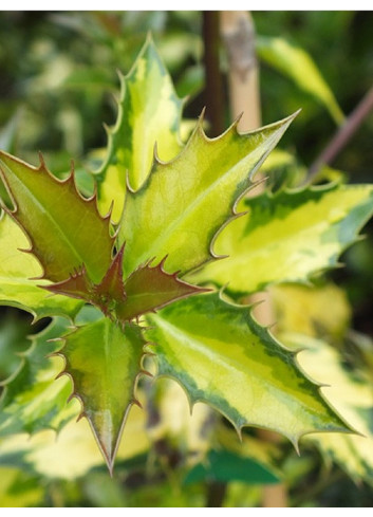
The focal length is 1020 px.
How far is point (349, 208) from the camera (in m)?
0.312
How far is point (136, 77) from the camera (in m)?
0.293
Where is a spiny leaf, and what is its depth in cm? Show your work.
Location: (238, 367)
Edge pixels: (157, 314), (350, 430)
Size in pixels = sqrt((350 - 157)^2 + (430 - 314)^2) = 225 px
True size ≈ 5.4 cm
Depth = focal length * true size / size in pixels = 1020 * 5.4 / 225 = 24.5 cm
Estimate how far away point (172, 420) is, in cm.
36.6
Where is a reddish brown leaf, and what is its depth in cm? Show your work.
Location: (152, 291)
Edge pixels: (116, 308), (207, 289)
Size in pixels = sqrt((207 - 116)^2 + (308 - 289)^2) = 93 px
True size ≈ 2.1 cm
Depth = focal length * true size / size in pixels = 1020 * 2.1 / 93 = 23.0 cm
